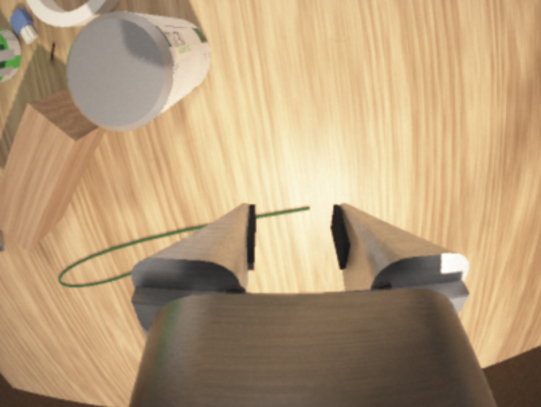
- What's the straight distance from the block at x=43, y=168 over to the point at x=356, y=93?
A) 47.2 centimeters
B) 26.9 centimeters
- B)
- Given the plug at x=23, y=24 and the point at x=40, y=345, return the one closer to the camera.
A) the point at x=40, y=345
B) the plug at x=23, y=24
- B)
- Where along the depth axis is the can at x=133, y=67, counting from the camera?
A) 16.2 centimeters
B) 32.8 centimeters
C) 3.9 centimeters
D) 8.0 centimeters
- A)
- So is the block at x=43, y=168 further from the camera than 40 centimeters, would you say?
A) No
B) Yes
- A)
